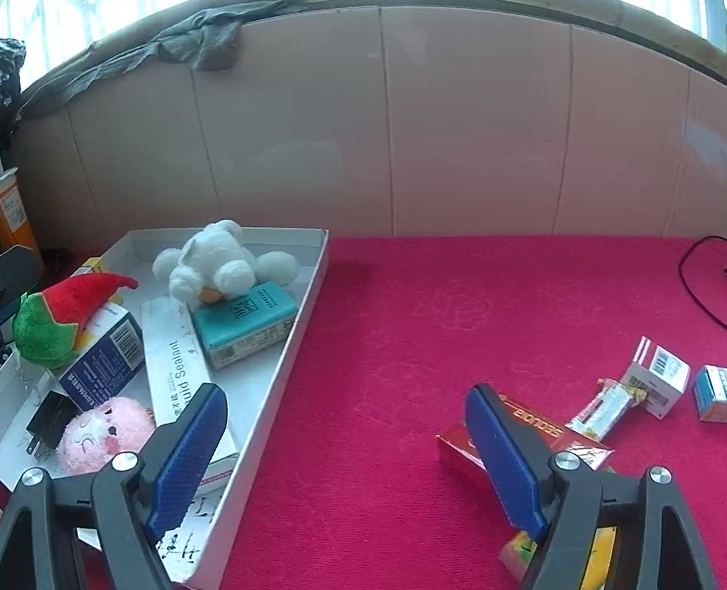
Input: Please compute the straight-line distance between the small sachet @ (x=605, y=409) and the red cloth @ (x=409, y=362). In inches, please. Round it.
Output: 6
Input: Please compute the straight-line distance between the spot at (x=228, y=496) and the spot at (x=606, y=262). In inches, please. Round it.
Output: 16
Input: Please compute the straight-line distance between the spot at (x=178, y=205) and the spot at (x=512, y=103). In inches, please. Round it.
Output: 15
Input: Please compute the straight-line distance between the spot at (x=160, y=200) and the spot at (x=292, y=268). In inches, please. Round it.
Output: 9
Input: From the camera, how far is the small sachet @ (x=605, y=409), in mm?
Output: 177
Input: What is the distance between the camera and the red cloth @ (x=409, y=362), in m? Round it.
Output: 0.26
